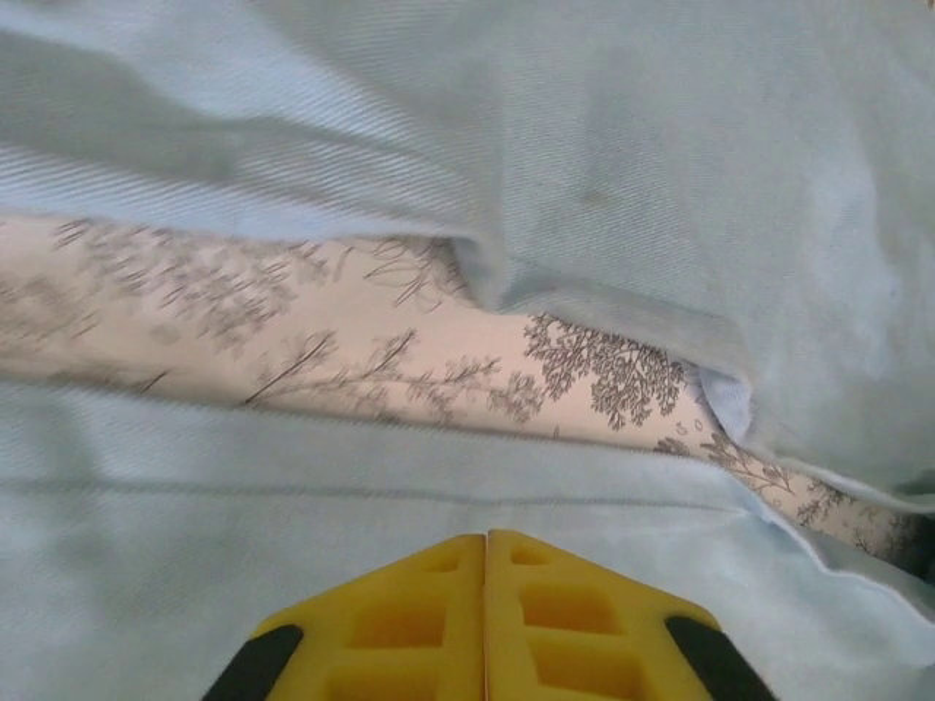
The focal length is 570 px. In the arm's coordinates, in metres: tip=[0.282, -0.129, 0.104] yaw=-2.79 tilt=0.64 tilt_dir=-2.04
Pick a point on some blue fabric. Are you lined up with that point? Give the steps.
Blue fabric: pixel (699, 178)
Where the gripper would land if it went straight down: (338, 458)
Gap right in the picture: about 0.154 m
Gap up in the picture: about 0.100 m
Picture right, in the arm's axes = (cos(yaw), sin(yaw)) = (cos(-2.79), sin(-2.79)) = (-0.939, -0.344)
Picture up, in the arm's axes = (-sin(yaw), cos(yaw)) = (0.344, -0.939)
Move = gap right * picture right + gap up * picture up = 0.154 * (-0.939, -0.344) + 0.100 * (0.344, -0.939) = (-0.110, -0.147) m
Goal = tip + move = (0.282, -0.129) + (-0.110, -0.147) = (0.172, -0.276) m
Distance to move = sqrt((-0.110)^2 + (-0.147)^2) = 0.184 m
Lined up (within 0.02 m)? 0.184 >= 0.02, so no
